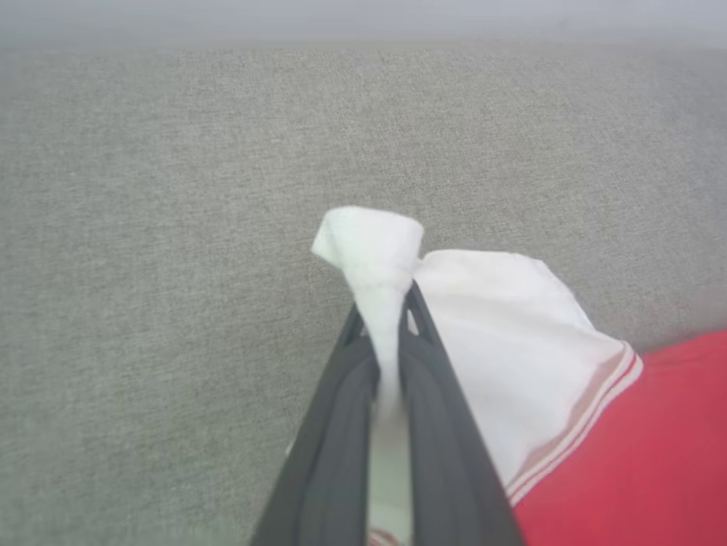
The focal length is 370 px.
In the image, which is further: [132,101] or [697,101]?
[697,101]

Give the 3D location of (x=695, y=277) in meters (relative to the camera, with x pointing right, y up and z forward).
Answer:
(0.211, -0.004, 0.211)

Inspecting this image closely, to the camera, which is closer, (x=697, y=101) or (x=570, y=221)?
(x=570, y=221)

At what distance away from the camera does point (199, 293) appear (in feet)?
0.576

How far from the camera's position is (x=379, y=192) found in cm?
20.4

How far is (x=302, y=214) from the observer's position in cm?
19.5

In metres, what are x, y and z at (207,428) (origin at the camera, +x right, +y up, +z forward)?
(-0.063, -0.063, 0.158)

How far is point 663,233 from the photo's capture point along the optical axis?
0.219m

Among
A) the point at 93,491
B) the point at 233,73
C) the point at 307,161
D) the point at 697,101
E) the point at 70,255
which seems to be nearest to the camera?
the point at 93,491

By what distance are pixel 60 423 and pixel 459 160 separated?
227mm

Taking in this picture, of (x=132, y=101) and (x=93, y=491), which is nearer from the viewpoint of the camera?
(x=93, y=491)

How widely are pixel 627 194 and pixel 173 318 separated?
0.897ft

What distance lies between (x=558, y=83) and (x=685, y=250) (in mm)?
152

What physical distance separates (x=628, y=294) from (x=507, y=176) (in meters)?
0.100

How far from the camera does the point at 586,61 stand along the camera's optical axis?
28.1 cm

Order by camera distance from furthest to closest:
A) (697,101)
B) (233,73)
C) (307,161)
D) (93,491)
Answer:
(697,101) > (233,73) > (307,161) > (93,491)

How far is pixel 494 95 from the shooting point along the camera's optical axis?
0.248 m

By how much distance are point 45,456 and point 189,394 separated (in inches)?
2.15

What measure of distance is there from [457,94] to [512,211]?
0.313 feet

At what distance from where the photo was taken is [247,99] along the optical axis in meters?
0.224

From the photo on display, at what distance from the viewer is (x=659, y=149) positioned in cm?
24.7

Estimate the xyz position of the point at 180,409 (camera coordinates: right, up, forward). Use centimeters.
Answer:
(-7.4, -5.5, 15.9)

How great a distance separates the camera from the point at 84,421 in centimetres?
15.4
